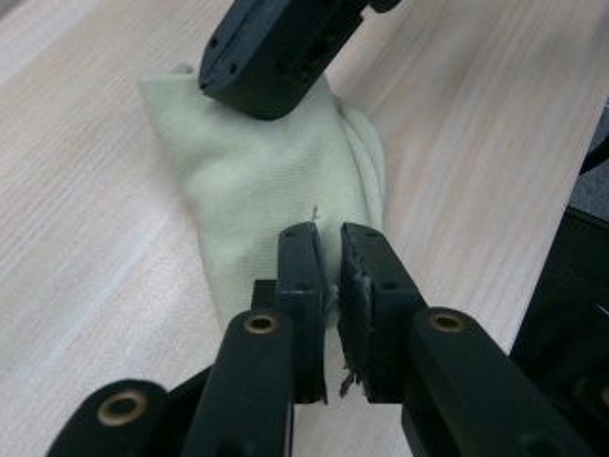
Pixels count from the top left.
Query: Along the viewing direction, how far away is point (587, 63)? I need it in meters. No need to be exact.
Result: around 0.17 meters
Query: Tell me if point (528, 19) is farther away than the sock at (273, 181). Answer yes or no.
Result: yes
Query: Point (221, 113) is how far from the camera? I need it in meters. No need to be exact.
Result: around 0.10 meters
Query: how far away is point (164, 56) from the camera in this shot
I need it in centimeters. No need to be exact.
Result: around 16 centimeters
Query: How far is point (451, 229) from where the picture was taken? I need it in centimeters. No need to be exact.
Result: around 14 centimeters
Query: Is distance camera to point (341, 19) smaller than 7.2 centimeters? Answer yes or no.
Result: no
